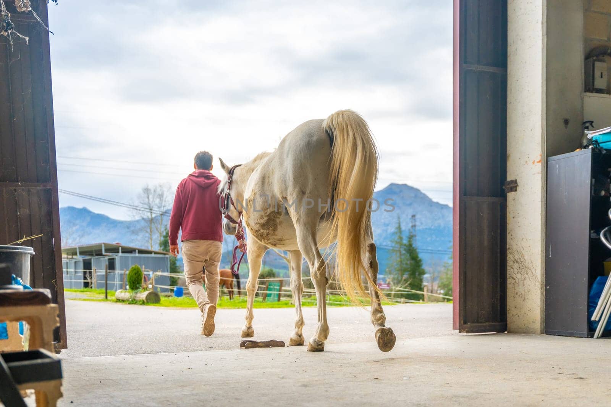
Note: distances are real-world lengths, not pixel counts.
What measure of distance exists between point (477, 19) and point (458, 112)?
1106mm

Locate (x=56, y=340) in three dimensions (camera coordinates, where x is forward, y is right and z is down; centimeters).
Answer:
(439, -213, 117)

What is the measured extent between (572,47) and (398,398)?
4792 millimetres

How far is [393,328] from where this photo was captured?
21.2 feet

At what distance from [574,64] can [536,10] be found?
2.35 feet

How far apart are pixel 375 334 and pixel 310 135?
64.5 inches

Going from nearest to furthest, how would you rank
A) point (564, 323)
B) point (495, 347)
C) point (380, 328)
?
point (380, 328) < point (495, 347) < point (564, 323)

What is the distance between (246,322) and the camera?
18.3 feet

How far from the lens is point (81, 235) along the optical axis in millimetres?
49625

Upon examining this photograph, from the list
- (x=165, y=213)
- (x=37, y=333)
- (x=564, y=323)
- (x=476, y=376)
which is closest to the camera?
(x=37, y=333)

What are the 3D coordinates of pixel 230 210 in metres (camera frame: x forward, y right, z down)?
(6.07, -0.89, 0.09)

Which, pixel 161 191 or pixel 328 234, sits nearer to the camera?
pixel 328 234

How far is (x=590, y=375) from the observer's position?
9.34 ft

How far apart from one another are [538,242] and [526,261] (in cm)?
26

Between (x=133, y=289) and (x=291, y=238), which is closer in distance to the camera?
(x=291, y=238)

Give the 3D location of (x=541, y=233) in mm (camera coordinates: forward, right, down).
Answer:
(5340, 2457, 310)

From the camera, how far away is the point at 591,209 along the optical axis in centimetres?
493

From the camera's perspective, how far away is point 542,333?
5270 millimetres

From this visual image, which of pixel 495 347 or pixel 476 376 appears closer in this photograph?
pixel 476 376

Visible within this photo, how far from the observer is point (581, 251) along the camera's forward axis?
4.94 meters

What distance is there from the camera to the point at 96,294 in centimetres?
2116

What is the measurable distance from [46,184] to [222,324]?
3.46 m

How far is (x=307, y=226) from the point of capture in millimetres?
4062
